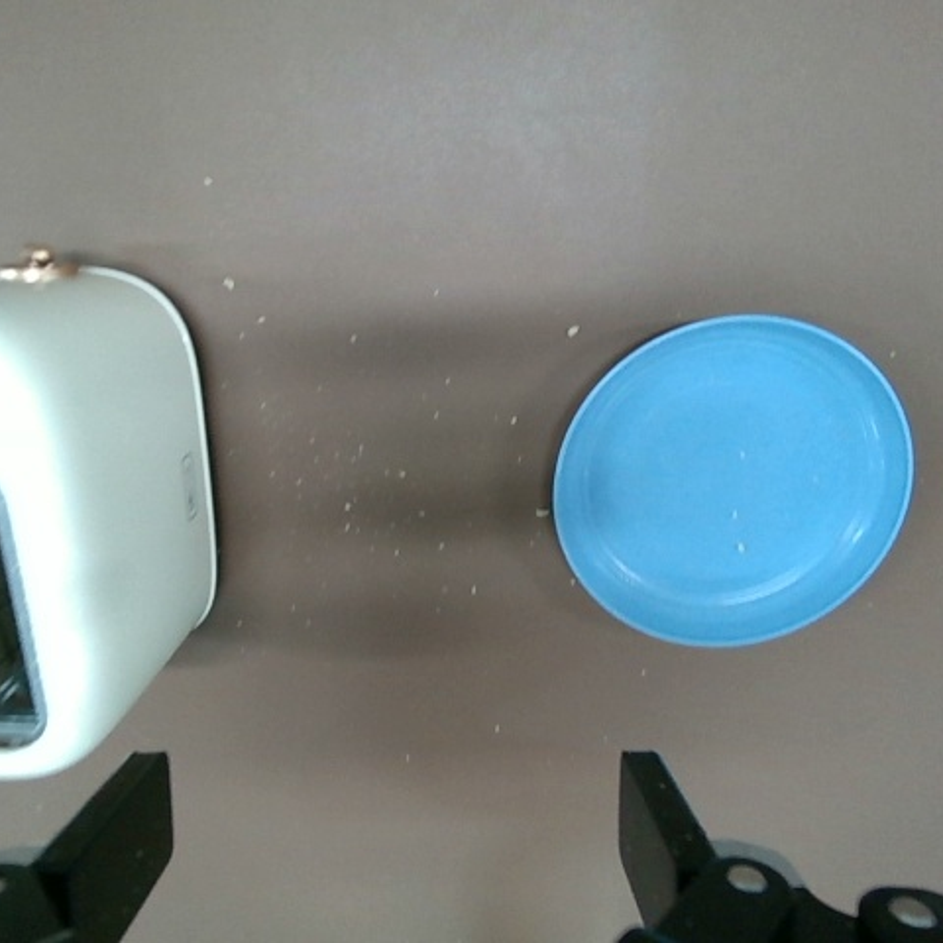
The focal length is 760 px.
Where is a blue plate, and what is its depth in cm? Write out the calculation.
Location: (735, 476)
Endpoints: (554, 480), (912, 480)
Size in the image = 912 - 554 = 358 px
Physical size ~ 19.8 cm
Depth = focal length * physical size / size in the image = 760 * 19.8 / 358 = 42.0 cm
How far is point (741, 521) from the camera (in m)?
0.453
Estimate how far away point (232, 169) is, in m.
0.410
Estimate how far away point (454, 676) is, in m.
0.510
